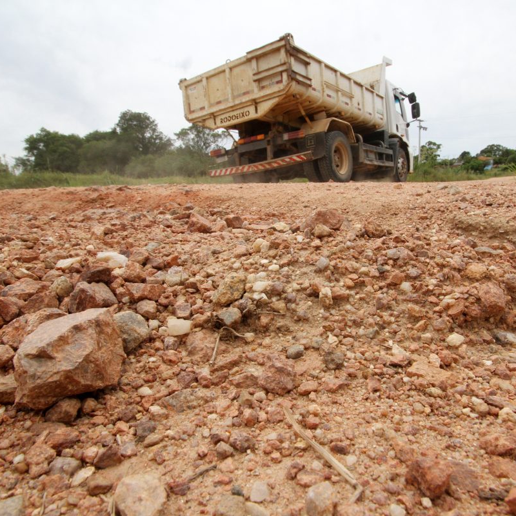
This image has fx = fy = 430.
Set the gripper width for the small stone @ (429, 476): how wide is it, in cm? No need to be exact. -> 4 cm, roughly.
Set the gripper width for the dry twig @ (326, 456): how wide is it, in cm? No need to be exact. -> 1 cm, roughly.
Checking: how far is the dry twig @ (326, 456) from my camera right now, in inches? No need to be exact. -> Maybe 18 in.
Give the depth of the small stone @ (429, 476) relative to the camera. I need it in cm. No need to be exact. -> Roughly 42 cm.
